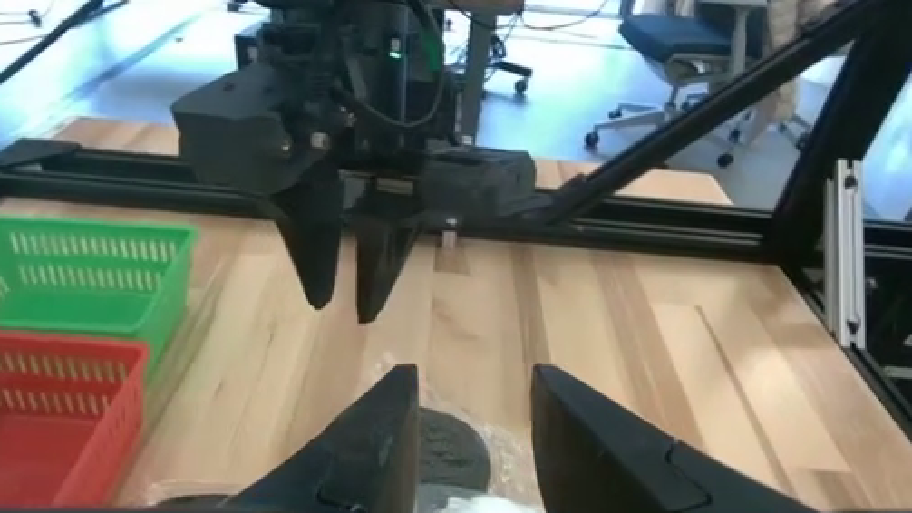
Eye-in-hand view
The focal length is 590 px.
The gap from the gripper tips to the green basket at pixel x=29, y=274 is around 439 millimetres.
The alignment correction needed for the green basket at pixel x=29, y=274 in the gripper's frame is 304 millimetres to the left and 80 millimetres down.
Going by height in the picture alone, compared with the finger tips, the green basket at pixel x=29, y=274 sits higher.
